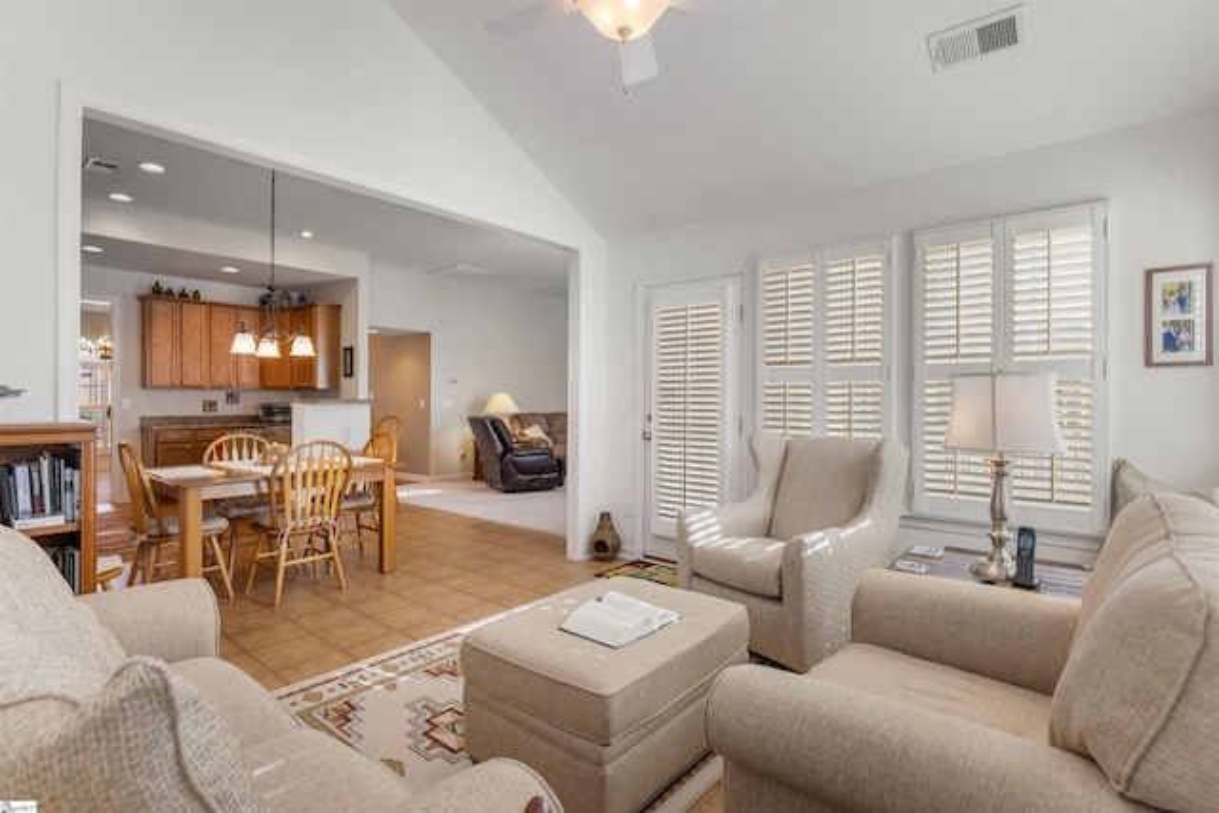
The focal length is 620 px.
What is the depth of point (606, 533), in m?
4.691
